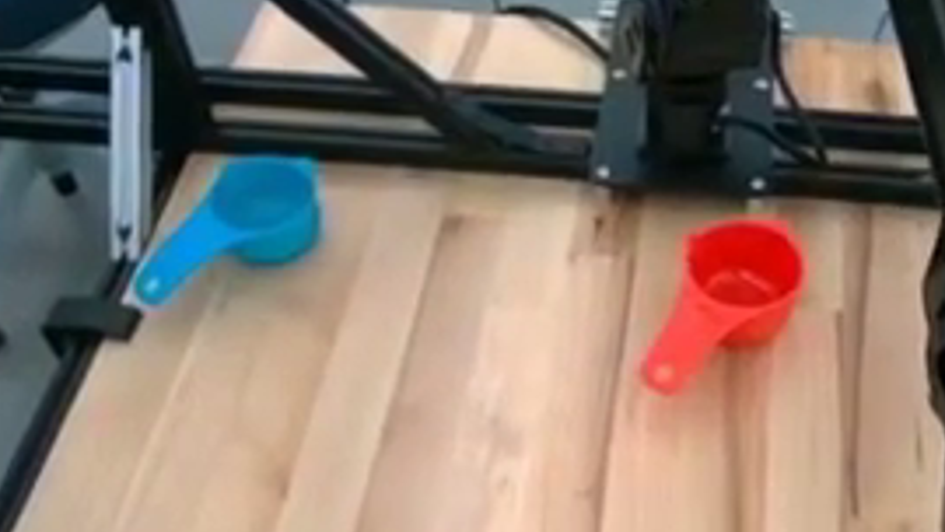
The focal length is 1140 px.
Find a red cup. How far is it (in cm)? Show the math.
Position in the image: (740, 260)
Edge pixels: (680, 292), (779, 329)
Apparent size = sqrt((779 - 680)^2 + (329 - 292)^2) = 106 px
Real size: about 6.6 cm
Depth = focal length * real size / apparent size = 1140 * 6.6 / 106 = 71.0 cm
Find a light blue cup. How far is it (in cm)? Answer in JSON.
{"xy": [257, 218], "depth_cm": 75.5}
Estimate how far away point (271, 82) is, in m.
0.851
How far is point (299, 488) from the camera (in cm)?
66.4
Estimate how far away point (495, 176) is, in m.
0.823
